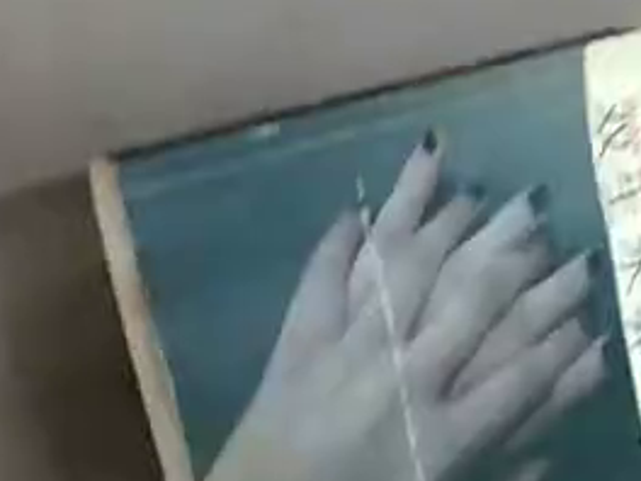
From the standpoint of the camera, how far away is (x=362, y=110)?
24.1cm

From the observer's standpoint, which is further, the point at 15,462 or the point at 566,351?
the point at 566,351

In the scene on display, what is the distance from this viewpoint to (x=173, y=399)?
207 millimetres

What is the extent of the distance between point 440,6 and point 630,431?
0.148 metres

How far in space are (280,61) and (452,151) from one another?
0.174ft

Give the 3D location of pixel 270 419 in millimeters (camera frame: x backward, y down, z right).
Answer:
(-223, 43, -12)

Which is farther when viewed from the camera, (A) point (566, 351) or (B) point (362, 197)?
(A) point (566, 351)

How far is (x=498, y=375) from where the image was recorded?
0.273 metres

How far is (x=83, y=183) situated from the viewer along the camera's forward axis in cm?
23.0

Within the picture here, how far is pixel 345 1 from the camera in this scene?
0.882ft

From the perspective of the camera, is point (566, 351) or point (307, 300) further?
point (566, 351)

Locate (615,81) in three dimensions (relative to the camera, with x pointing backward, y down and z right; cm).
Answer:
(-30.2, -5.0, 9.3)

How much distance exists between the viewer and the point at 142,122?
0.780ft

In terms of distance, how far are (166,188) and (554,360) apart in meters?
0.141

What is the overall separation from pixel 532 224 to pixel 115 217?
0.436ft

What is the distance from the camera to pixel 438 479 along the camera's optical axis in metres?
0.258

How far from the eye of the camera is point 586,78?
293 mm

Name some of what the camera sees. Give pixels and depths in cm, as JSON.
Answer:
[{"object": "book", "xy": [416, 394], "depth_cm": 25.3}]
